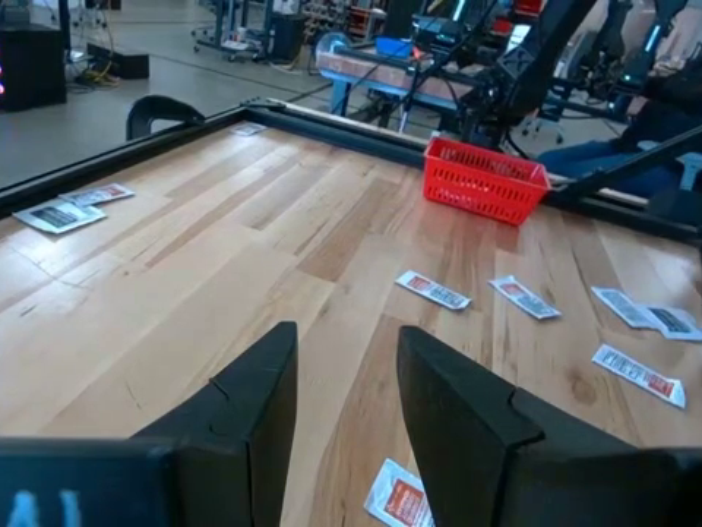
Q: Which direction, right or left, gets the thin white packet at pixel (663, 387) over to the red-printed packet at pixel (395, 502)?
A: Left
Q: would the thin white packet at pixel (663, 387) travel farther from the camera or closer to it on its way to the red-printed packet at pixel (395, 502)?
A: Closer
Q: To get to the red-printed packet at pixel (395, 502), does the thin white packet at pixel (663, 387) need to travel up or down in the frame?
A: Down
